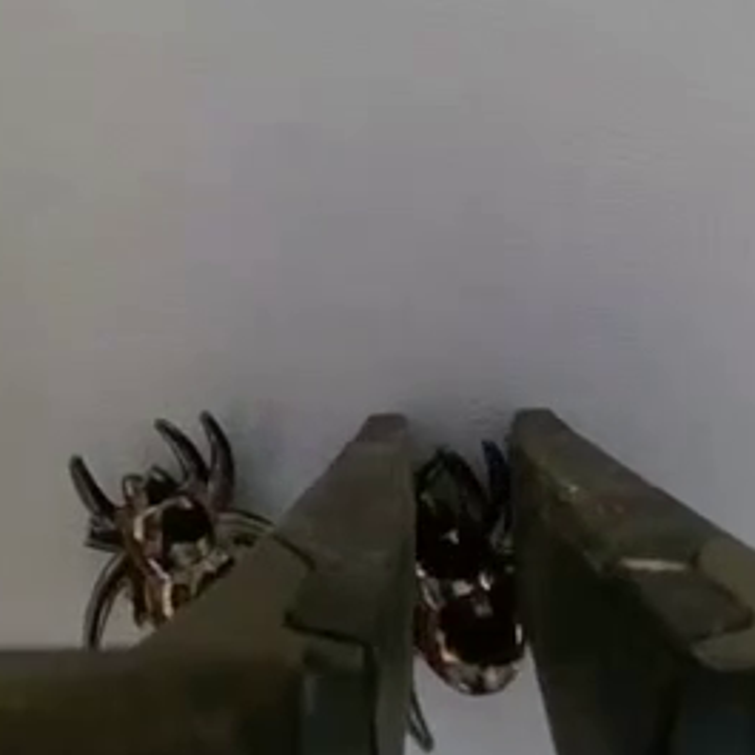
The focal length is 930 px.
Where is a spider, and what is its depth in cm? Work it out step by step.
Location: (465, 619)
Edge pixels: (451, 452), (475, 693)
Size in pixels = √((475 - 451)² + (693 - 452)²) = 242 px
True size ≈ 2.7 cm
Distance = focal length · true size / size in pixels = 930 · 2.7 / 242 = 10.4 cm
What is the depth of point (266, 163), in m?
0.10
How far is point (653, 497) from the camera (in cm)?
8.2
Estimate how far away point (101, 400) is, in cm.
10.2
